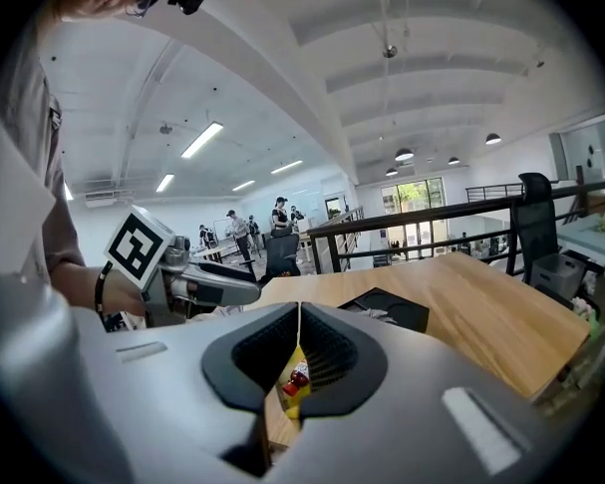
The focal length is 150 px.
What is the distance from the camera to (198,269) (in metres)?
0.182

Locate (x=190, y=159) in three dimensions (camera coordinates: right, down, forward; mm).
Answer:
(-3612, -2622, 3798)

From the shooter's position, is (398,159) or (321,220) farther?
(321,220)

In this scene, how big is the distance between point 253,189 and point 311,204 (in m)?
2.830

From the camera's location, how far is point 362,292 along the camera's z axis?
623 millimetres

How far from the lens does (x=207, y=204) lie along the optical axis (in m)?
6.084

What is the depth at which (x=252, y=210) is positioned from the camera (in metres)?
6.485

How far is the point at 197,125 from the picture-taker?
8.209 ft

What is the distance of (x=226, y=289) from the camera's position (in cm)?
17.7

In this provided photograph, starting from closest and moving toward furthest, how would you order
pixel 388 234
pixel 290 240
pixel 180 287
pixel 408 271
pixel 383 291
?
1. pixel 180 287
2. pixel 383 291
3. pixel 408 271
4. pixel 290 240
5. pixel 388 234

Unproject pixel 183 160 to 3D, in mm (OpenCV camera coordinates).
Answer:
(-3808, -2565, 3690)

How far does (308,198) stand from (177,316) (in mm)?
5847

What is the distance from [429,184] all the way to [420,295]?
7.650 metres

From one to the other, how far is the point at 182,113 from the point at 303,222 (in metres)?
3.466

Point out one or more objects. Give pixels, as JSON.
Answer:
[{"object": "bottle", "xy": [295, 378]}]

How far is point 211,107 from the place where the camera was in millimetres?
2147

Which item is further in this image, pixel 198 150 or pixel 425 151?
pixel 425 151

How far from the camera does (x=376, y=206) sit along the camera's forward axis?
243.64 inches
